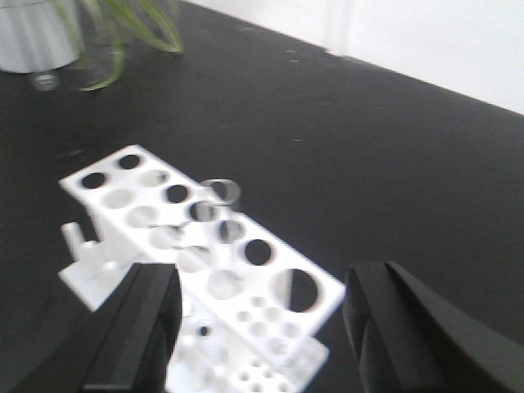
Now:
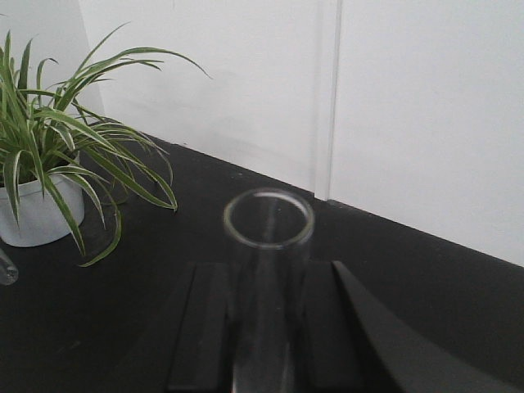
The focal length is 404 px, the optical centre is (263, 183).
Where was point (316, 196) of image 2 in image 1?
[328, 52]
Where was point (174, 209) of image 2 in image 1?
[177, 52]
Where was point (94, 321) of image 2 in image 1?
[94, 135]
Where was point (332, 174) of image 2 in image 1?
[350, 25]
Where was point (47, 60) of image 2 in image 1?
out of view
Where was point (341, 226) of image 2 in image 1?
[353, 78]
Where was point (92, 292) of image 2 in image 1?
[92, 113]
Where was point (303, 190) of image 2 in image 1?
[314, 46]
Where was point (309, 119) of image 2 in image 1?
out of view
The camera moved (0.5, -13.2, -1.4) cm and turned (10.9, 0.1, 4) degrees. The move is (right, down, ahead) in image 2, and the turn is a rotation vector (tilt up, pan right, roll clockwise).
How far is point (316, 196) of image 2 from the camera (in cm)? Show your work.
Same point in image 1: (328, 52)
Lens distortion: small
With the camera's turn undone = (328, 52) rotated by (-10.9, -0.1, -4) degrees = (318, 129)
Shift in y = 129 − 196 = -67 px
Pixels from centre = 129 − 183 = -54 px
Depth = (focal length × move down − pixels from centre × move ahead) / shift = (404 × (-13.2) − (-54) × (-1.4)) / (-67) = (-5332.8 − 75.6) / (-67) = -5408.4 / (-67) = 80.7 cm
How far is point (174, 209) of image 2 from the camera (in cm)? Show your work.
Same point in image 1: (177, 52)
Lens distortion: small
With the camera's turn undone = (177, 52) rotated by (-10.9, -0.1, -4) degrees = (174, 139)
Shift in y = 139 − 209 = -70 px
Pixels from centre = 139 − 183 = -44 px
Depth = (focal length × move down − pixels from centre × move ahead) / shift = (404 × (-13.2) − (-44) × (-1.4)) / (-70) = (-5332.8 − 61.6) / (-70) = -5394.4 / (-70) = 77.1 cm
